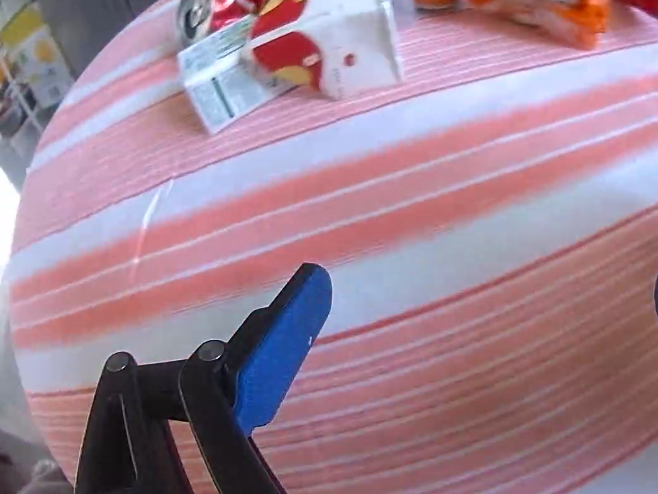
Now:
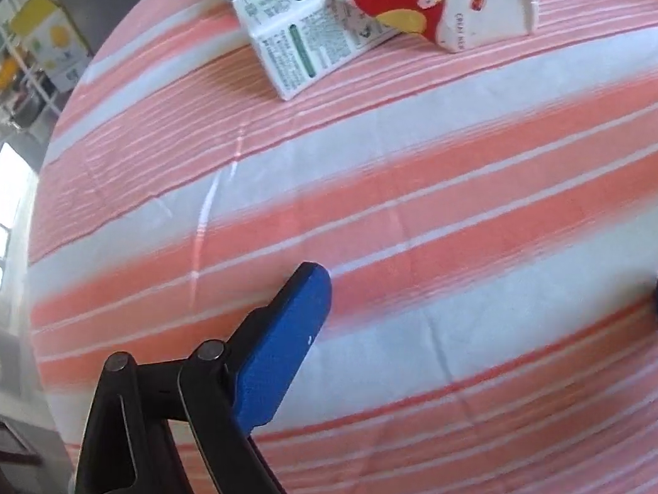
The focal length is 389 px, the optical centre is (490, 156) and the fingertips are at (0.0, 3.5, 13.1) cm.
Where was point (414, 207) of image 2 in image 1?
[289, 217]
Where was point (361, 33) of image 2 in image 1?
[268, 83]
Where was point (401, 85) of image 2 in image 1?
[293, 126]
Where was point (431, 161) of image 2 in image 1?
[303, 184]
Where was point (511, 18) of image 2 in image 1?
[380, 71]
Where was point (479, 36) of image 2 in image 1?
[355, 86]
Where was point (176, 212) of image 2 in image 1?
[128, 215]
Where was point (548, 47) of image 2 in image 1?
[410, 94]
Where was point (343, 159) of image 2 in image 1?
[248, 179]
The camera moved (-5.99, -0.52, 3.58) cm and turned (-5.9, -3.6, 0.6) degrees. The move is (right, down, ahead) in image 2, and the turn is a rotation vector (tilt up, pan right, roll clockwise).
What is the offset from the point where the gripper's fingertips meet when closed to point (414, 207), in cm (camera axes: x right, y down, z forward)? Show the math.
In image 1: (289, 217)
Lens distortion: too large to triangulate
Estimated depth ≈ 13.5 cm
Right of the camera = (x - centre x) × depth / focal length = (414 - 490) × 13.5 / 389 = -2.6 cm
Down from the camera = (y - centre y) × depth / focal length = (207 - 156) × 13.5 / 389 = 1.8 cm
Offset = (right, down, depth) - fingertips = (-2.6, 1.8, 13.5) - (0.0, 3.5, 13.1) = (-2.6, -1.7, 0.4) cm
If I closed now, would that point be between the fingertips? maybe
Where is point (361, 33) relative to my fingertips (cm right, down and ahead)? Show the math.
In image 1: (268, 83)
Lens distortion: too large to triangulate
Estimated depth ≈ 17.6 cm
Right of the camera ≈ -6.3 cm
Down from the camera ≈ -6.0 cm
Offset = (right, down, depth) - fingertips = (-6.3, -6.0, 17.6) - (0.0, 3.5, 13.1) = (-6.3, -9.5, 4.5) cm
If I closed now, would that point be between the fingertips? no
